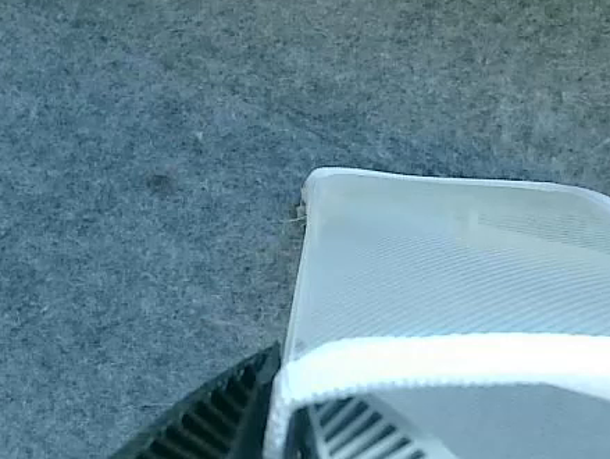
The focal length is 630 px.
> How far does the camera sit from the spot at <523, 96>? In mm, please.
303 millimeters.
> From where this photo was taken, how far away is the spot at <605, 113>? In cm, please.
29.8 centimeters.
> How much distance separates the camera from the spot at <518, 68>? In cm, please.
30.7 centimeters.
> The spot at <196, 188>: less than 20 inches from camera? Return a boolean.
True
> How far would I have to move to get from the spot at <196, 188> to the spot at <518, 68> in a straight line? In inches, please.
6.5 inches.
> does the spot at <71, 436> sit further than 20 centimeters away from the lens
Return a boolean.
True
